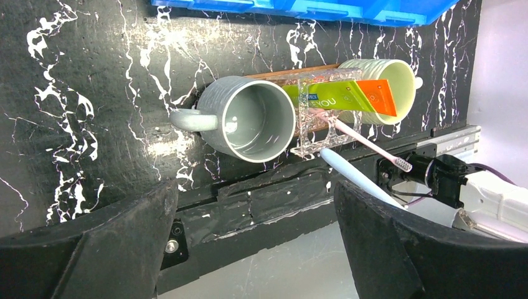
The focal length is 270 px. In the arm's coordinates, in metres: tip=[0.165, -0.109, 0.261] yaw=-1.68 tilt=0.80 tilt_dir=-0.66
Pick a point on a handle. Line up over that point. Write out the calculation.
Handle: pixel (189, 121)
Spot straight below the gripper: (170, 129)
Error right in the picture ≈ 0.002 m
Error up in the picture ≈ 0.021 m
Picture right, in the arm's axes = (cos(yaw), sin(yaw)) = (cos(-1.68), sin(-1.68)) = (-0.109, -0.994)
Picture up, in the arm's axes = (-sin(yaw), cos(yaw)) = (0.994, -0.109)
Move = error right × picture right + error up × picture up = 0.002 × (-0.109, -0.994) + 0.021 × (0.994, -0.109) = (0.021, -0.004) m
Target = tip + move = (0.165, -0.109) + (0.021, -0.004) = (0.186, -0.113) m
Length of the move = √(0.021² + (-0.004)²) = 0.021 m
Lined up already (within 0.02 m)? 0.021 ≥ 0.02, so no
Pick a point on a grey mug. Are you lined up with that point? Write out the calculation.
Grey mug: pixel (243, 116)
Spot straight below the gripper: (170, 129)
Error right in the picture ≈ 0.097 m
Error up in the picture ≈ 0.016 m
Picture right, in the arm's axes = (cos(yaw), sin(yaw)) = (cos(-1.68), sin(-1.68)) = (-0.109, -0.994)
Picture up, in the arm's axes = (-sin(yaw), cos(yaw)) = (0.994, -0.109)
Move = error right × picture right + error up × picture up = 0.097 × (-0.109, -0.994) + 0.016 × (0.994, -0.109) = (0.005, -0.098) m
Target = tip + move = (0.165, -0.109) + (0.005, -0.098) = (0.170, -0.207) m
Length of the move = √(0.005² + (-0.098)²) = 0.098 m
Lined up (within 0.02 m)? 0.098 ≥ 0.02, so no
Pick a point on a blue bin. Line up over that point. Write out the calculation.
Blue bin: pixel (383, 12)
Spot straight below the gripper: (170, 129)
Error right in the picture ≈ 0.319 m
Error up in the picture ≈ 0.173 m
Picture right, in the arm's axes = (cos(yaw), sin(yaw)) = (cos(-1.68), sin(-1.68)) = (-0.109, -0.994)
Picture up, in the arm's axes = (-sin(yaw), cos(yaw)) = (0.994, -0.109)
Move = error right × picture right + error up × picture up = 0.319 × (-0.109, -0.994) + 0.173 × (0.994, -0.109) = (0.137, -0.336) m
Target = tip + move = (0.165, -0.109) + (0.137, -0.336) = (0.302, -0.445) m
Length of the move = √(0.137² + (-0.336)²) = 0.363 m
Lined up already (within 0.02 m)? 0.363 ≥ 0.02, so no
